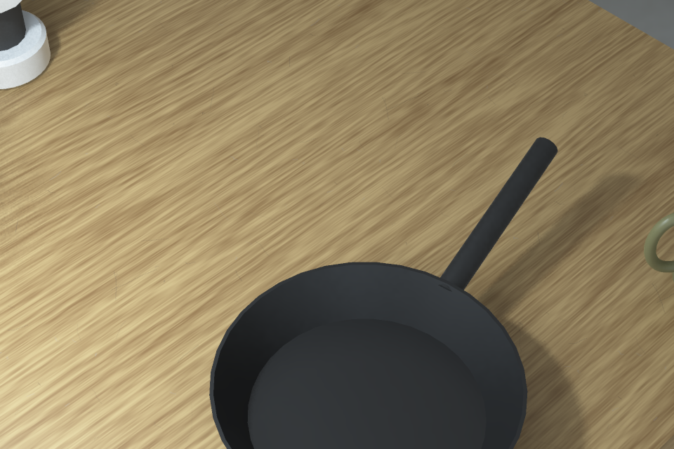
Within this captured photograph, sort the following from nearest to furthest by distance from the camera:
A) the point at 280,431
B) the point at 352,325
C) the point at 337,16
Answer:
1. the point at 280,431
2. the point at 352,325
3. the point at 337,16

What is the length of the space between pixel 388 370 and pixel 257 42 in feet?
1.41

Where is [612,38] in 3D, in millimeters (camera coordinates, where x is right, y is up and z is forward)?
(283, 192, 1318)

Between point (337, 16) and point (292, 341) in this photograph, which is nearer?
point (292, 341)

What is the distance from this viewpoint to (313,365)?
102.9 centimetres

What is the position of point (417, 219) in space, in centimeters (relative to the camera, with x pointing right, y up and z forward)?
(7.2, 0.4, 114.3)

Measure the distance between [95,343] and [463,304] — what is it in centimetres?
30.1

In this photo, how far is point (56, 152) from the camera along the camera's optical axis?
3.925 ft

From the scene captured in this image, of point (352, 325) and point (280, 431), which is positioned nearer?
point (280, 431)

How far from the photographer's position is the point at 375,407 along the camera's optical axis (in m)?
1.00

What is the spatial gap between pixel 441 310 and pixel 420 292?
0.02 meters

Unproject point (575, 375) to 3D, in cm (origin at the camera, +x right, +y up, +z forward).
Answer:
(19.2, -12.2, 103.0)

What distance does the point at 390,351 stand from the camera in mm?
1040

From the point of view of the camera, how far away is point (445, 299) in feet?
3.41

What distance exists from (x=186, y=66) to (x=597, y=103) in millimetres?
408

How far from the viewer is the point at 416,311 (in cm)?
105.2

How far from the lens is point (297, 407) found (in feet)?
3.29

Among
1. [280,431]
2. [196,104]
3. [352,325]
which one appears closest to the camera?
[280,431]

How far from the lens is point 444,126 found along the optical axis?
48.25 inches

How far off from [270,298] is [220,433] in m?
0.14

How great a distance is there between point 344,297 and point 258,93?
0.29 meters

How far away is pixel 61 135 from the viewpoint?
1212 millimetres
